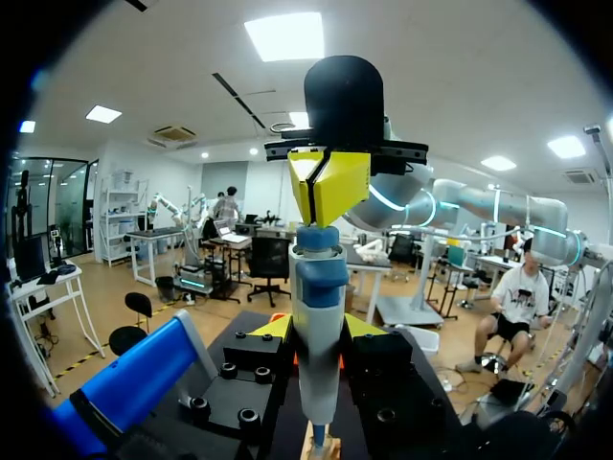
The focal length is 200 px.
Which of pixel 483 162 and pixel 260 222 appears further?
pixel 260 222

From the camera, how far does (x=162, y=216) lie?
4117mm

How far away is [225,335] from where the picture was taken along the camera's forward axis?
570 millimetres

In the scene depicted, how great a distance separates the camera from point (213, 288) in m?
2.33

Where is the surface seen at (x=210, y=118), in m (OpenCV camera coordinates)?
(-1.695, -1.943, 2.516)

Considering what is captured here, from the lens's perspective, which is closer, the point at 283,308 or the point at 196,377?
the point at 196,377

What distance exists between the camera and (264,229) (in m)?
4.08

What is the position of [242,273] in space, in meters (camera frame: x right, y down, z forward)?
(-1.244, 0.583, 3.280)

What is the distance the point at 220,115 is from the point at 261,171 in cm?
277.5

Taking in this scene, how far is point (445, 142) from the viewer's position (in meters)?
2.65

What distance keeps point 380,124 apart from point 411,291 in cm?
362.3

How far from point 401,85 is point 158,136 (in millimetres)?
4248

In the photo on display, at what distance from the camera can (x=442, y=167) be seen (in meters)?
3.79

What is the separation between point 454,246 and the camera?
7.306 ft

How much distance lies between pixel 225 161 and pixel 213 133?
2.12 metres

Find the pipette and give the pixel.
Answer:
(317, 364)

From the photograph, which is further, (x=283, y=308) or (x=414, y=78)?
(x=283, y=308)

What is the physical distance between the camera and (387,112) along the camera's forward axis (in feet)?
7.32
